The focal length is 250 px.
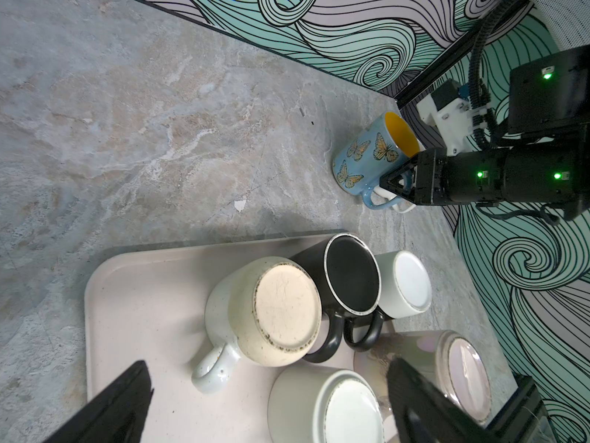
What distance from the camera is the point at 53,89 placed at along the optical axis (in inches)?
9.56

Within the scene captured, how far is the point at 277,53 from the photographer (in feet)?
1.741

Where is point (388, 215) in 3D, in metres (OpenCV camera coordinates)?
(0.185, -0.010, 0.526)

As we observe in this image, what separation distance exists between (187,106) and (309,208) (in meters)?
0.225

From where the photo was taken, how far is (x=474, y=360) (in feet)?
0.942

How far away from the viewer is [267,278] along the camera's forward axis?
20.3 cm

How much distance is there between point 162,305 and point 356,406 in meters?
0.201

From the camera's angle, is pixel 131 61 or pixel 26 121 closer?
pixel 26 121

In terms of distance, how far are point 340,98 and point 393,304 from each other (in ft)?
1.498

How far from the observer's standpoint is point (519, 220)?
0.631m

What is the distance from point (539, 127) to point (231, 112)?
1.147 ft

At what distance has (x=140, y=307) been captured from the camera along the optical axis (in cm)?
21.9

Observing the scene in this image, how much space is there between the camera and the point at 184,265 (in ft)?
0.838

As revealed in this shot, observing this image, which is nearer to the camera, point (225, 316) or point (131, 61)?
point (225, 316)

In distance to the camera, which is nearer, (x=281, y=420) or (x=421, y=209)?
(x=281, y=420)

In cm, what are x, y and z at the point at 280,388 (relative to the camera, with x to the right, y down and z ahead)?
(-1.6, 16.4, 25.6)

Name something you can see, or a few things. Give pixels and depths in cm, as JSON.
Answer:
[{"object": "blue butterfly mug", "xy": [371, 154], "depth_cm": 40.3}]

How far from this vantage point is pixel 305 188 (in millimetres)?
412
